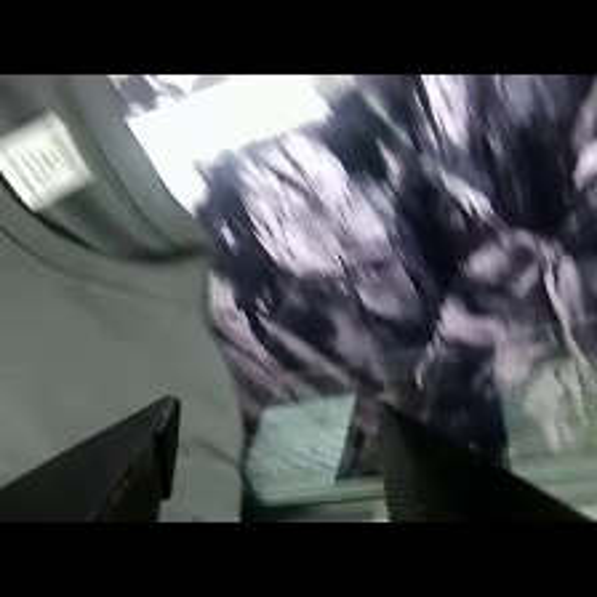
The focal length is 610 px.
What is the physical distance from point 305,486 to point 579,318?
218 millimetres

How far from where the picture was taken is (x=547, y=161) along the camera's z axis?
10.15 inches

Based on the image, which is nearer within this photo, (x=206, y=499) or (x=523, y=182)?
(x=523, y=182)

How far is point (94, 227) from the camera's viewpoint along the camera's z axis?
341 mm

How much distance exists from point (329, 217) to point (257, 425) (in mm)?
166

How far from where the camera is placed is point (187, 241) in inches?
13.02

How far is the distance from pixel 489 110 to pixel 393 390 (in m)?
0.17

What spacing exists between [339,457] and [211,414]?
0.296ft

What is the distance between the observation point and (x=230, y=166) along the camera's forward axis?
29.7 centimetres

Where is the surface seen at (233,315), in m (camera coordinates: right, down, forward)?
(-0.016, -0.009, 0.355)

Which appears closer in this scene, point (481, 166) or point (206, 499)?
point (481, 166)

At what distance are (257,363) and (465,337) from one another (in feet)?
0.40

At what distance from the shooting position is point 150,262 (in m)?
0.35

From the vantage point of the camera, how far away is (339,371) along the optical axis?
0.36 metres

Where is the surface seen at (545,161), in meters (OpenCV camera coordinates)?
(0.120, -0.072, 0.258)

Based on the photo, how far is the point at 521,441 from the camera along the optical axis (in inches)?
14.15

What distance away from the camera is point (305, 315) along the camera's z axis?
342mm

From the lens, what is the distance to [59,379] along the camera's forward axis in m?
0.43

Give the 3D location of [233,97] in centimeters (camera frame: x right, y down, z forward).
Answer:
(-1.2, -10.6, 27.5)

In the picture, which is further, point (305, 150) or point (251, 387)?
point (251, 387)

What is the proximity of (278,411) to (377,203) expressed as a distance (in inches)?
6.35
